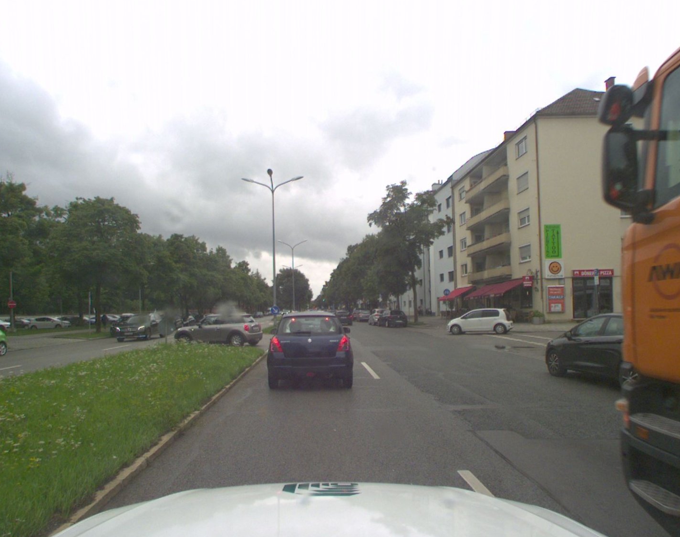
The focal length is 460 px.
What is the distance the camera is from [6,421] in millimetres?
5147

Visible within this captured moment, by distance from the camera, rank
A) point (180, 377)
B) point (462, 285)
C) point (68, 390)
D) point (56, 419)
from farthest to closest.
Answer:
point (462, 285), point (180, 377), point (68, 390), point (56, 419)

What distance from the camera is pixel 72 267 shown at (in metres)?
33.8

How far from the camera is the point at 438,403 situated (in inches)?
289

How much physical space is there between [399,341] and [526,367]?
10.0 metres

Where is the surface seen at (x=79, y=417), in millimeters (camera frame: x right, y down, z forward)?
(-3109, 1754, 5242)

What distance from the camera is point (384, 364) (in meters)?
12.6

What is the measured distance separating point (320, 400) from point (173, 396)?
2547mm

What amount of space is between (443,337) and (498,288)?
1585cm

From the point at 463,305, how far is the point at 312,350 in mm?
44867

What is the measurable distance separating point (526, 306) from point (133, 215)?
105 feet

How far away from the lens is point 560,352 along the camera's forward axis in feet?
34.3

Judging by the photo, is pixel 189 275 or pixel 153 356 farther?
pixel 189 275

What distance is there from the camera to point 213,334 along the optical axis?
61.8 ft

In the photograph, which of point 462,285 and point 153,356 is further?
point 462,285

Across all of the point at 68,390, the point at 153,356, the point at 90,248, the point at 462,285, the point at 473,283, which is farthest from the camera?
the point at 462,285

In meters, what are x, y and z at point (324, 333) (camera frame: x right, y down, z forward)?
(-0.29, 1.23, 8.76)

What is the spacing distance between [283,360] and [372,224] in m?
31.9

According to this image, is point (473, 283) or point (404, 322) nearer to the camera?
point (404, 322)

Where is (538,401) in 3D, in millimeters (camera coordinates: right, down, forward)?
(3217, 2144, 7552)

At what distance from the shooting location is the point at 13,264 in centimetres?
2245

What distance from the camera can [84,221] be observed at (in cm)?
3530

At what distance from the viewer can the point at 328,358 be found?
860 cm
